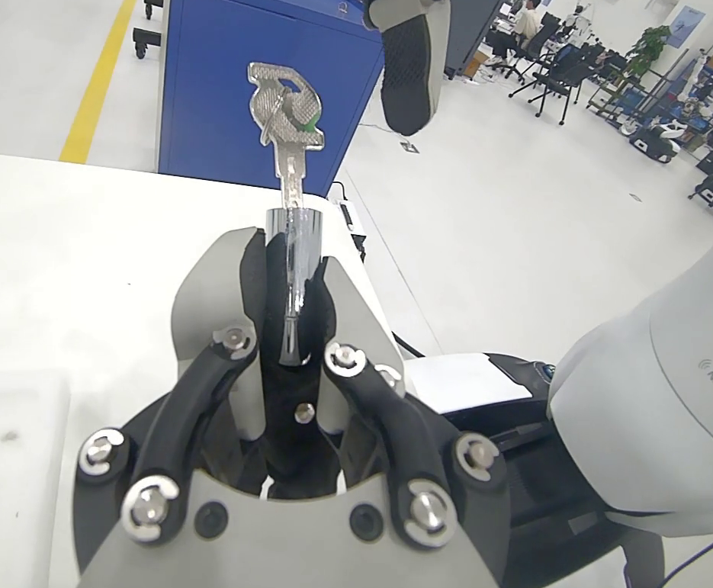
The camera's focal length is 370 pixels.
What's the depth of the point at (302,236) in this frame (cm)? Digits only.
11
nearer the camera? the spot at pixel (648,261) or the spot at pixel (322,327)
spot at pixel (322,327)
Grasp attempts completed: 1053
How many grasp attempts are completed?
1053 grasp attempts
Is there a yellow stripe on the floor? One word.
Yes
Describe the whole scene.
A robot gripper is over the edge of a white table, with a shiny metal cylinder and a key between its fingers. A blue cabinet stands just beyond the table on a pale floor with a yellow line. In the background there are office chairs, a seated person, a green plant and cluttered equipment.
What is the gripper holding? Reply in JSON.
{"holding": "shiny metal cylinder with a key in it"}
The spot at pixel (107,285) and the spot at pixel (685,199): how much farther off is the second one (cm)? Digits only.
429
Let me check the distance from the point at (302,236) to the spot at pixel (558,110). Use cm. Digits only.
668
